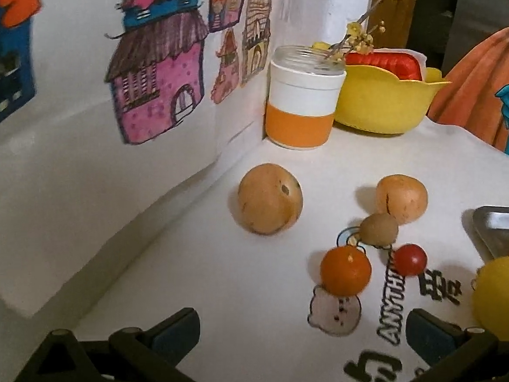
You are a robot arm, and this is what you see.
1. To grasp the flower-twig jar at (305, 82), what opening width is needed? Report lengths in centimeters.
7.3
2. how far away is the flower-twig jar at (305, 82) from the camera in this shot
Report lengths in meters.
0.305
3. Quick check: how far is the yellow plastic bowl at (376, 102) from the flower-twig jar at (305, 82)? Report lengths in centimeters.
11.2
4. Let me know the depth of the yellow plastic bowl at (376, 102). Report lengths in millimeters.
373
